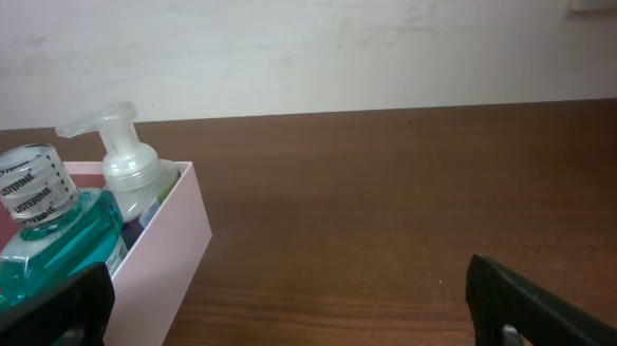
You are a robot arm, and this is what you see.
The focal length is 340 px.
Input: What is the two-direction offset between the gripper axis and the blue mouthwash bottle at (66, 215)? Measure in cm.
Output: 11.4 cm left; 3.6 cm down
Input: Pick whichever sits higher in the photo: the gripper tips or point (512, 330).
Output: the gripper tips
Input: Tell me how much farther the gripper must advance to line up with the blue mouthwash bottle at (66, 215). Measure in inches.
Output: around 3.2 in
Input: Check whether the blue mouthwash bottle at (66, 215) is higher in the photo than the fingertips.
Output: yes
